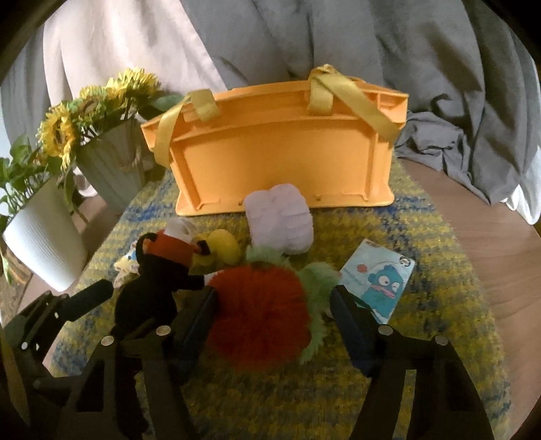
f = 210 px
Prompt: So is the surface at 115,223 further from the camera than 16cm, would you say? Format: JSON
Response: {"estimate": true}

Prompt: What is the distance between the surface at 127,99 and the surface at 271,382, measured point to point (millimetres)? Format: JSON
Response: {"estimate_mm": 444}

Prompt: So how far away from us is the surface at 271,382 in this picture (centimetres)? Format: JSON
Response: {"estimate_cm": 11.7}

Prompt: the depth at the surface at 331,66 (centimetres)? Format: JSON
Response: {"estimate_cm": 25.3}

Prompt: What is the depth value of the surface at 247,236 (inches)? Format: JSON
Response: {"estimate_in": 9.0}

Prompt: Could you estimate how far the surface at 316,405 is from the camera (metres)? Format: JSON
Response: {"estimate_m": 0.100}

